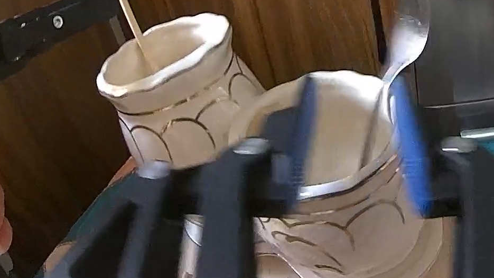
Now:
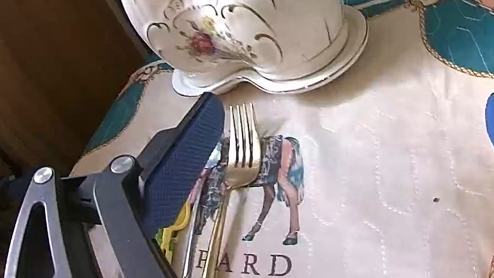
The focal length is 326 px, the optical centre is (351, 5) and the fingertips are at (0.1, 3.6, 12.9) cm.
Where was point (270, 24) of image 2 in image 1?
[340, 260]
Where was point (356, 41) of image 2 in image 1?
[430, 249]
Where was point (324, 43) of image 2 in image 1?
[396, 261]
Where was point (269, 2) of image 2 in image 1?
[346, 244]
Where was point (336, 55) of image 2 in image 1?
[403, 265]
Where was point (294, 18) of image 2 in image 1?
[370, 248]
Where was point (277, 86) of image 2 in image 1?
out of view
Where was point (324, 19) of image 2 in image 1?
[405, 244]
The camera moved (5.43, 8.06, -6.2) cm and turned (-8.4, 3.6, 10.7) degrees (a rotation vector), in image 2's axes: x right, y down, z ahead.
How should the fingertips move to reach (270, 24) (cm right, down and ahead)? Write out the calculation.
Match in image 1: (340, 260)
Lens distortion: too large to triangulate
Depth ≈ 18.4 cm
Right of the camera = (x − centre x) × depth ÷ focal length = (270 − 351) × 18.4 ÷ 326 = -4.6 cm
Down from the camera = (y − centre y) × depth ÷ focal length = (24 − 5) × 18.4 ÷ 326 = 1.1 cm
From the fingertips = (right, down, depth) − fingertips = (-4.6, 1.1, 18.4) − (0.1, 3.6, 12.9) = (-4.7, -2.5, 5.5) cm
Is that point where the fingertips would close? no
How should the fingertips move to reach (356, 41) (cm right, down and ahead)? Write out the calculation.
Match in image 1: (430, 249)
Lens distortion: too large to triangulate
Depth ≈ 22.8 cm
Right of the camera = (x − centre x) × depth ÷ focal length = (356 − 351) × 22.8 ÷ 326 = 0.3 cm
Down from the camera = (y − centre y) × depth ÷ focal length = (41 − 5) × 22.8 ÷ 326 = 2.5 cm
From the fingertips = (right, down, depth) − fingertips = (0.3, 2.5, 22.8) − (0.1, 3.6, 12.9) = (0.2, -1.1, 9.9) cm
Is that point where the fingertips would close? no
